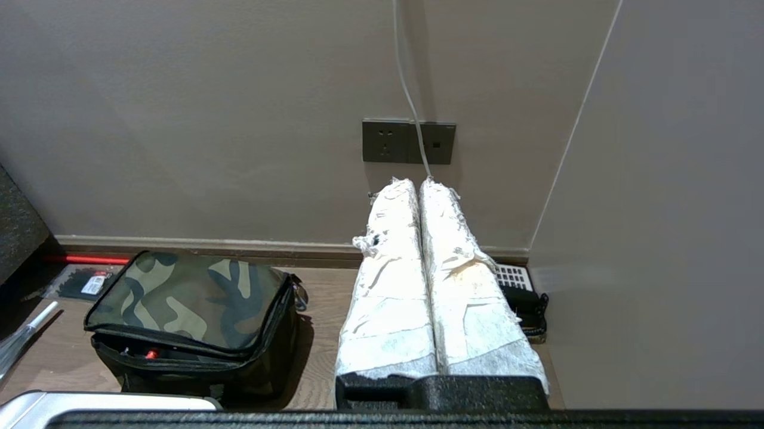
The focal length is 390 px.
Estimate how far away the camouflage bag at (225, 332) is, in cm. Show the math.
Actual span ≈ 41.0 cm
Endpoints: (89, 310), (311, 346)
Apparent span = √((311 − 89)² + (346 − 310)²) = 225 px
Depth = focal length × actual span ÷ apparent span = 390 × 41.0 ÷ 225 = 71.1 cm
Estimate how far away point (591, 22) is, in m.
0.621
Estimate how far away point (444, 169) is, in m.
0.810
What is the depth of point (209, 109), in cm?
73.1
